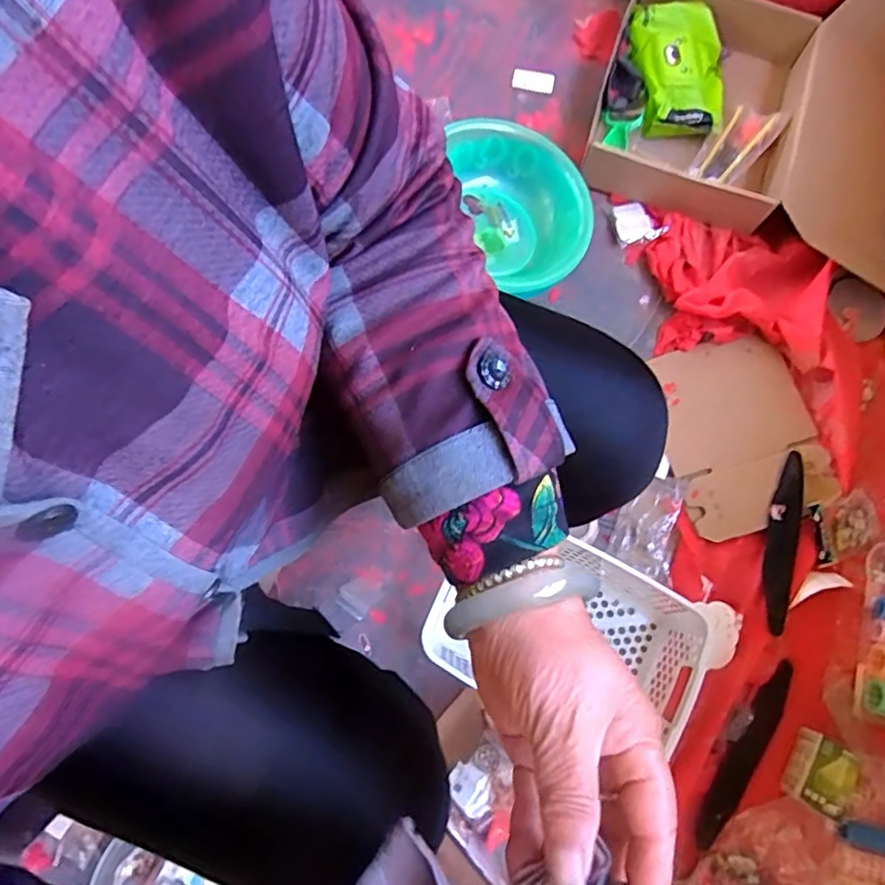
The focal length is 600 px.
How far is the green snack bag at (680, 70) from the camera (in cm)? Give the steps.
Endpoints: (674, 0), (674, 137)
Physical span ≈ 20.0 cm
Span in the image = 137 - 0 = 137 px
Distance from the camera = focal length × physical span / span in the image = 600 × 20.0 / 137 = 87.6 cm
